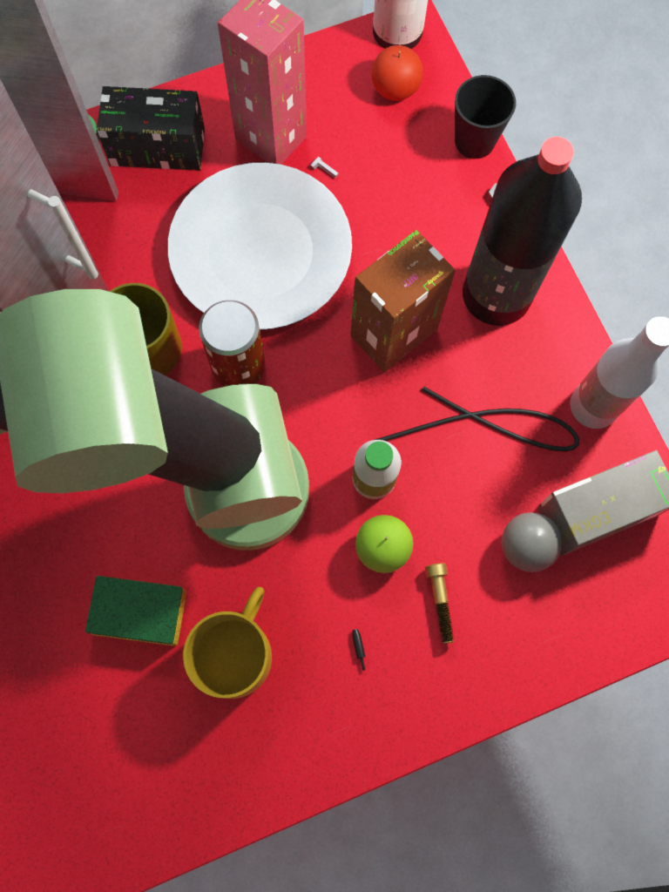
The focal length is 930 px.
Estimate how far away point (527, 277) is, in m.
1.028
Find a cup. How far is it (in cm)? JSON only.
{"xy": [482, 110], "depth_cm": 120.6}
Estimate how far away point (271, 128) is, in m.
1.130
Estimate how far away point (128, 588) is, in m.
1.028
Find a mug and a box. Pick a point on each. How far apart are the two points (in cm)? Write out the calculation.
Mug: pixel (229, 652), depth ≈ 104.2 cm
Box: pixel (265, 77), depth ≈ 104.0 cm
Offset in the image plane ≈ 64.4 cm
Depth offset = 104.2 − 104.0 = 0.2 cm
Straight-line distance = √(offset in the image plane² + depth offset²) = √(64.4² + 0.2²) = 64.4 cm
